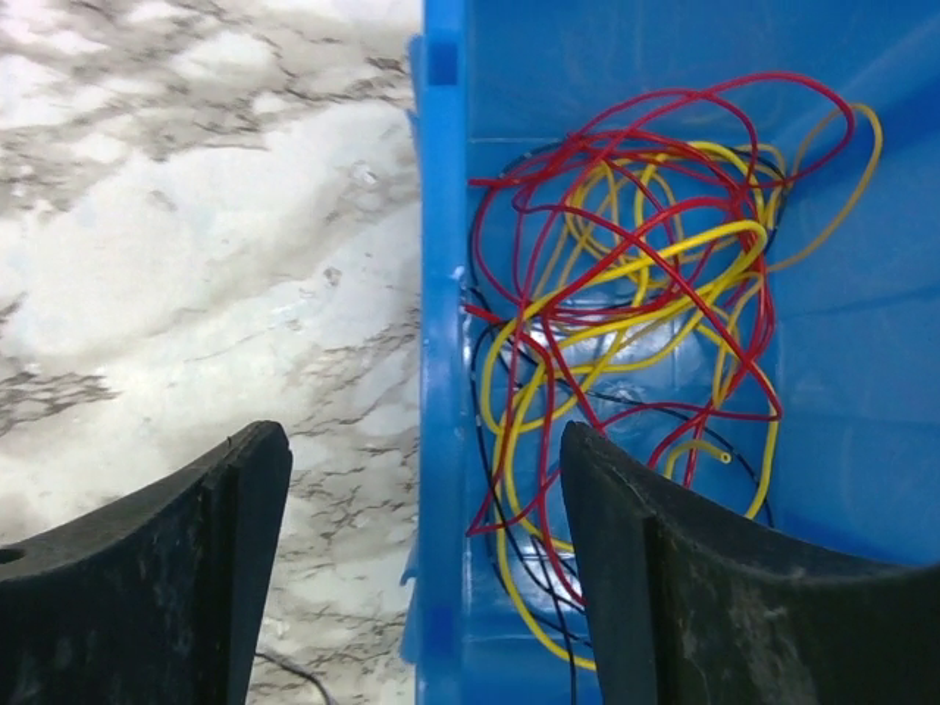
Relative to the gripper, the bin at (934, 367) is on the right.
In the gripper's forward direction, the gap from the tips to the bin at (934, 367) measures 26 millimeters.
